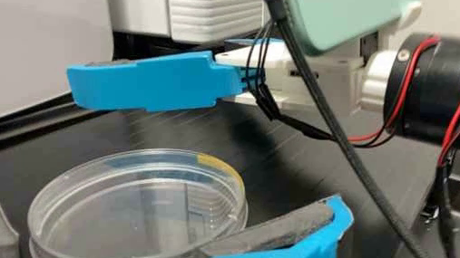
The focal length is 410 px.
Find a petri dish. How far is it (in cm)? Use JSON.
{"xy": [124, 220], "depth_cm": 20.7}
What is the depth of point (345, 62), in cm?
23.1
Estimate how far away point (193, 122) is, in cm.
35.2
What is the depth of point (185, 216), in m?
0.213
